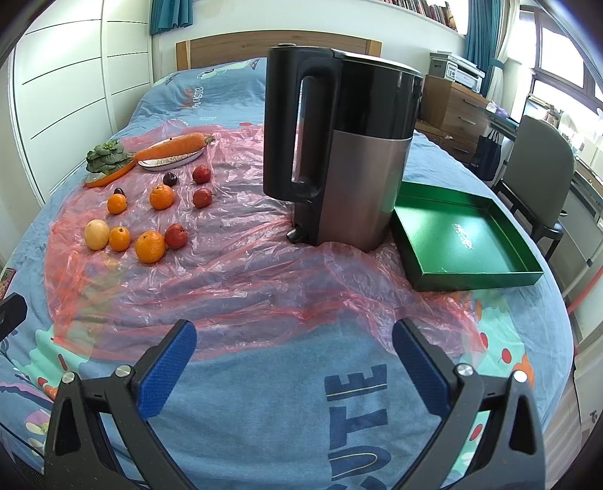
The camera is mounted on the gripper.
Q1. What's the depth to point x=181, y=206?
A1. 13 in

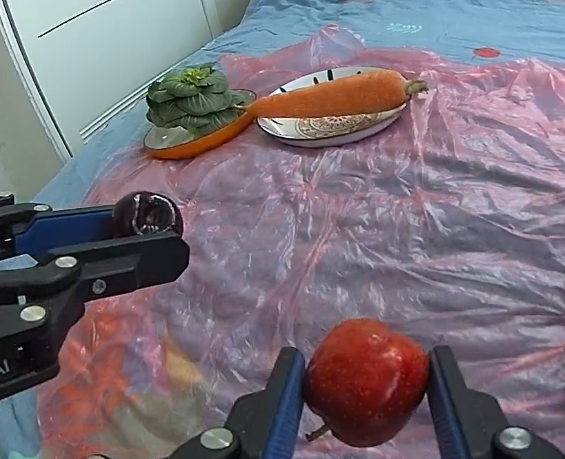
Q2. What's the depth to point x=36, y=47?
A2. 35 in

